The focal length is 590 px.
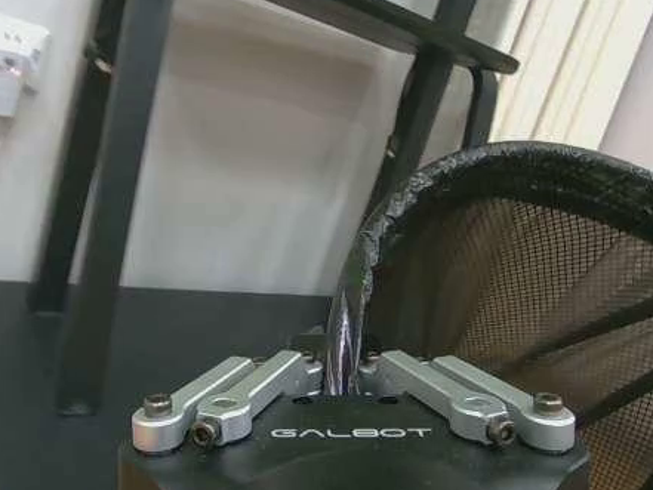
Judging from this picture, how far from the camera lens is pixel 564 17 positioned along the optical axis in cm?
101.0

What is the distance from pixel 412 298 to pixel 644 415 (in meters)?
0.113

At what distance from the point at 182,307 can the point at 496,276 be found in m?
0.706

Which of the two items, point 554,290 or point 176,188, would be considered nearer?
point 554,290

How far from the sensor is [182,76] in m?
0.862

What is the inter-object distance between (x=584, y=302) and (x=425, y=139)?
0.756 m

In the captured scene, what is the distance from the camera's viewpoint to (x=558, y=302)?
11.04 inches

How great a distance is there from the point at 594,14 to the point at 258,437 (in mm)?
1134

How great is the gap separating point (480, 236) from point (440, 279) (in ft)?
0.090

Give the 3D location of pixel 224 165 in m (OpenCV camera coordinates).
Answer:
(-0.170, -0.133, 0.958)

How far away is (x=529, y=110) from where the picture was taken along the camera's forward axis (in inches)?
41.57

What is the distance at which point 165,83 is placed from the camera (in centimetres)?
85.0

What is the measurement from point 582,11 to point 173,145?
0.763m

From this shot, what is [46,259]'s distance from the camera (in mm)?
732

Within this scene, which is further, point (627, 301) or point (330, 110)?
point (330, 110)

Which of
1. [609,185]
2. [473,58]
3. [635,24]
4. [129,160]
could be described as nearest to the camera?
[609,185]

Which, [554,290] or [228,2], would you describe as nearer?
[554,290]

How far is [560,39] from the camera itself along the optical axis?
1.026 metres

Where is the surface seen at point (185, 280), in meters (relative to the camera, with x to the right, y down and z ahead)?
(-0.245, 0.061, 1.008)

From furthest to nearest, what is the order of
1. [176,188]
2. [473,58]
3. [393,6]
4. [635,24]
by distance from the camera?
[635,24] > [176,188] > [473,58] > [393,6]

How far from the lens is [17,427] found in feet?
1.847

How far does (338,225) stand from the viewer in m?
1.137

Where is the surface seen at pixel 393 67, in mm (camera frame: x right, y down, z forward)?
(121, -324, 1051)
